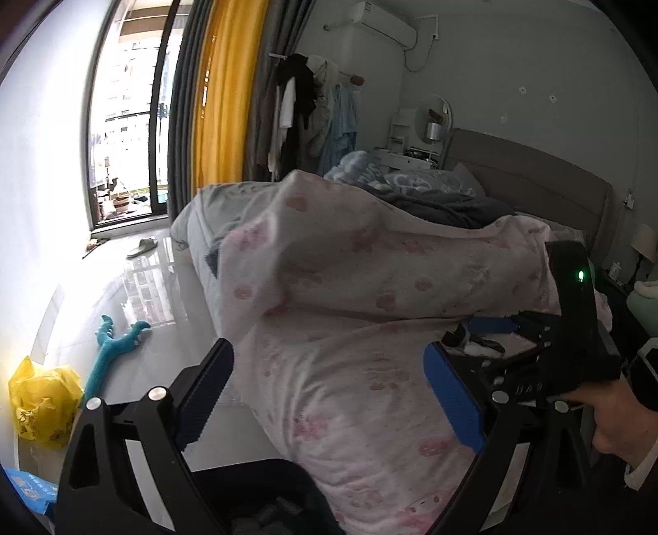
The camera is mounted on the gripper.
Input: The surface at <422, 149>: less than 5000 millimetres from camera? Return a boolean.
Output: True
Input: The surface at <214, 69>: less than 1000 millimetres from camera? Return a boolean.
Output: False
Input: The surface at <467, 301>: less than 600 millimetres from camera? Return a boolean.
Output: True
Input: The surface at <334, 462>: less than 450 millimetres from camera? Return a boolean.
Output: True
